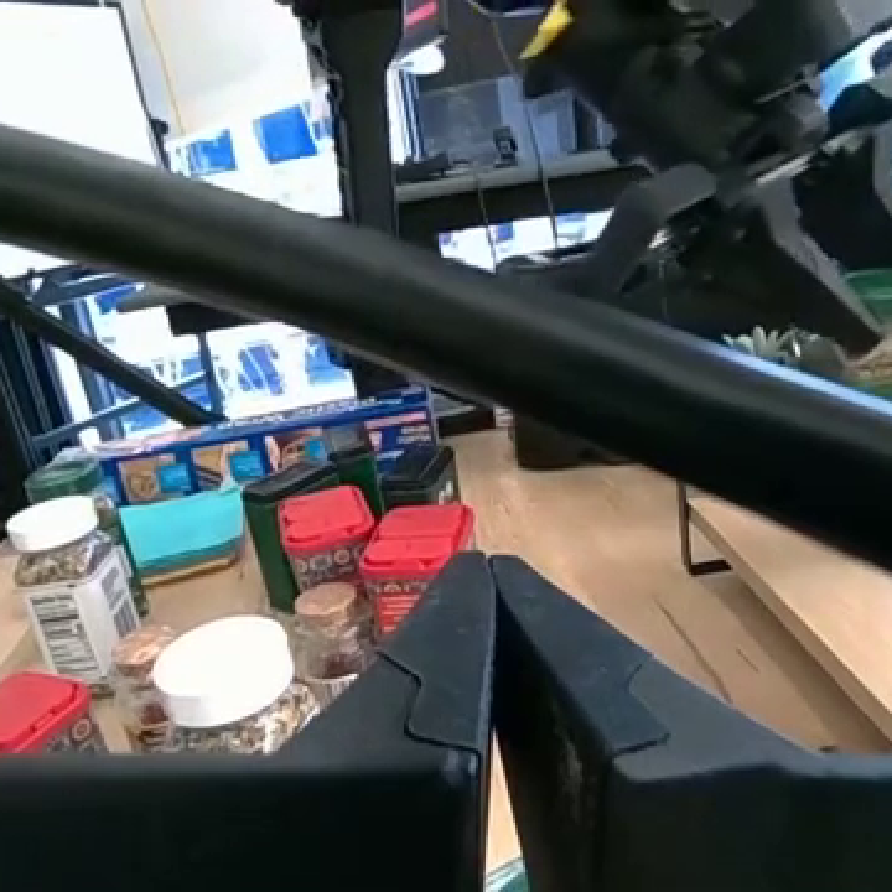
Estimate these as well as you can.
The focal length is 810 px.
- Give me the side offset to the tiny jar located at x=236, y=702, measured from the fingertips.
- Should be 6.4 cm left.
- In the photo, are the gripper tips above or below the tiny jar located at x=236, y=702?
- The gripper tips appear above the tiny jar located at x=236, y=702 in the photo.
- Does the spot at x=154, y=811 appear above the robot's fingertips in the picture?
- No.
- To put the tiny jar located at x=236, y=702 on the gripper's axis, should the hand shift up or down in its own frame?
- Shift down.
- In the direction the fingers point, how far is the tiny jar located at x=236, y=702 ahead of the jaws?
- 11.0 cm.
